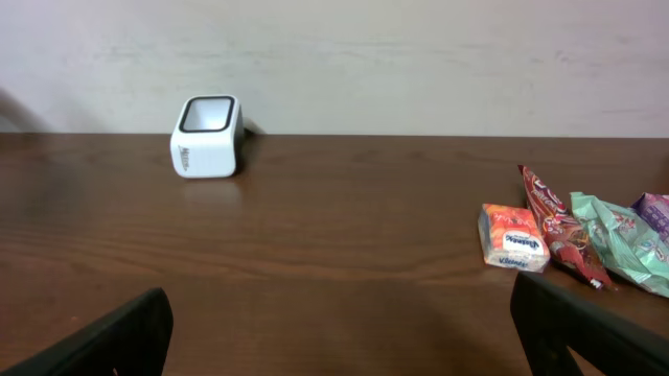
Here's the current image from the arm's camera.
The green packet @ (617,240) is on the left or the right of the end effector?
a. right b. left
a.

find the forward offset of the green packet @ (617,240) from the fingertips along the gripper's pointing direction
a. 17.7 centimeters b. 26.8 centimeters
a.

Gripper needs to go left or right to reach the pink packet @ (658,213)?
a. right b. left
a.

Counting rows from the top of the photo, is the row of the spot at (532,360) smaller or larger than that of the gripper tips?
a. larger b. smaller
a.

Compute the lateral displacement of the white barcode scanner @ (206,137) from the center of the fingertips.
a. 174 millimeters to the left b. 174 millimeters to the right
a.

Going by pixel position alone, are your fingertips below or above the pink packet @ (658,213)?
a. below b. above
a.

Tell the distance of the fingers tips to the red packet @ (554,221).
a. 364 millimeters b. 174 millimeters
a.

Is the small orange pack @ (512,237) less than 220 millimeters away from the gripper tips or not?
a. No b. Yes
a.

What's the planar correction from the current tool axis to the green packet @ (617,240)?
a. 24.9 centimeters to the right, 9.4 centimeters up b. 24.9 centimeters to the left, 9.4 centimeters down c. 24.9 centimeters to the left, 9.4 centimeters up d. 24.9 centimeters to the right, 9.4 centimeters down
d.

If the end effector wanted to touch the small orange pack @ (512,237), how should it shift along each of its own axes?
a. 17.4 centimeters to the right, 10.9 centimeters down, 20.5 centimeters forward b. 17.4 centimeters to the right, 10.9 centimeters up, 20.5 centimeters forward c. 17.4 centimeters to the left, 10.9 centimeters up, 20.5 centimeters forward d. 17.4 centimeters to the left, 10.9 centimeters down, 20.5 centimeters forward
a.

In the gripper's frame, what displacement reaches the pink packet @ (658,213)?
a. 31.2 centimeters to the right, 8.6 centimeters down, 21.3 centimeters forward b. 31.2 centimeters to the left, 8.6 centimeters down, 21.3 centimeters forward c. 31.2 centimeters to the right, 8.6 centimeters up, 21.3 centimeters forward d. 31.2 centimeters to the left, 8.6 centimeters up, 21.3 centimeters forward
a.

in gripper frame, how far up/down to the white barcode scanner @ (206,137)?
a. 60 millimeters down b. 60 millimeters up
a.

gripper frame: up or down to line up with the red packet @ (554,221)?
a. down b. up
a.

